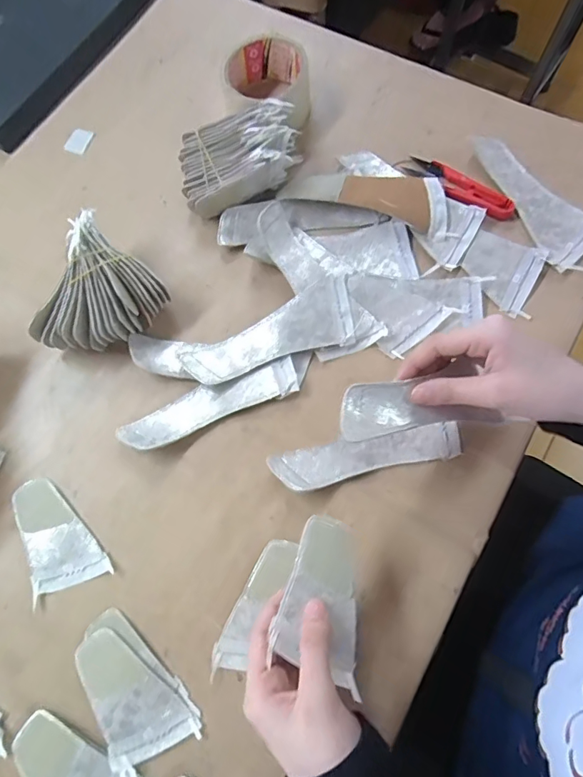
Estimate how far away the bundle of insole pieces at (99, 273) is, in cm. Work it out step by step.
Endpoints: (68, 220), (159, 313)
True span ≈ 11.6 cm
Apparent span = √((159 − 68)² + (313 − 220)²) = 130 px
Focal length ≈ 480 px
Depth = focal length × true span / apparent span = 480 × 11.6 / 130 = 42.8 cm
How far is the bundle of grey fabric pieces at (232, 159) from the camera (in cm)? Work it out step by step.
Endpoints: (182, 183), (299, 133)
True span ≈ 12.5 cm
Apparent span = √((299 − 182)² + (183 − 133)²) = 127 px
Depth = focal length × true span / apparent span = 480 × 12.5 / 127 = 47.2 cm
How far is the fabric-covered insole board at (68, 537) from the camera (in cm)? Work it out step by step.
Endpoints: (28, 480), (77, 585)
True span ≈ 9.5 cm
Apparent span = √((77 − 28)² + (585 − 480)²) = 116 px
Depth = focal length × true span / apparent span = 480 × 9.5 / 116 = 39.3 cm
